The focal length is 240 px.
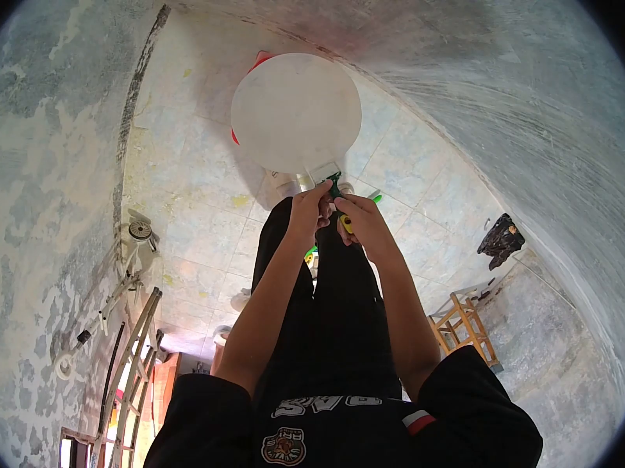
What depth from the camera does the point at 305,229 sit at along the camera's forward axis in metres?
0.415

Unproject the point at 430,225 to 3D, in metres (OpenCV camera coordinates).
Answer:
(0.697, -0.056, 1.302)

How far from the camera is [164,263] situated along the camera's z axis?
1199mm

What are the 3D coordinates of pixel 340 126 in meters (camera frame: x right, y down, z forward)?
(0.061, -0.225, 0.468)

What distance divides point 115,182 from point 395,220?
1.420 meters

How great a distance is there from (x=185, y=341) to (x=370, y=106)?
212.6 centimetres

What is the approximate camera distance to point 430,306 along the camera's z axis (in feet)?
6.071

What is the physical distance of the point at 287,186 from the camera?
3.291 feet

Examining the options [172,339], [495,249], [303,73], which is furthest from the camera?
[172,339]

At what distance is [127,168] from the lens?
0.844 metres

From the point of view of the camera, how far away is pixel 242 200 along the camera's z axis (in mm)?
1069

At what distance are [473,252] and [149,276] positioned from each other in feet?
7.011

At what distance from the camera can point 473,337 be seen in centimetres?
146.9

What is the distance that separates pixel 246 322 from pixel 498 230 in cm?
184.4

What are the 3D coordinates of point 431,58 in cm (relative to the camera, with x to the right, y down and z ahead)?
(23.3, -34.1, 32.8)

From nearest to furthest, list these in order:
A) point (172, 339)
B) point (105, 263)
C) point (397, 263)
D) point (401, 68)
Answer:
point (397, 263), point (401, 68), point (105, 263), point (172, 339)

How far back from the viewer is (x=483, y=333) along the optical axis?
4.957 ft

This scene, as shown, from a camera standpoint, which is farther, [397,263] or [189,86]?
[189,86]

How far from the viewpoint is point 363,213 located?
375mm

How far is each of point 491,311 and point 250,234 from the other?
237.3 cm

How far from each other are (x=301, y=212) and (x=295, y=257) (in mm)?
78

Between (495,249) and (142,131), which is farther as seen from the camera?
(495,249)

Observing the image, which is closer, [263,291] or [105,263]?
[263,291]
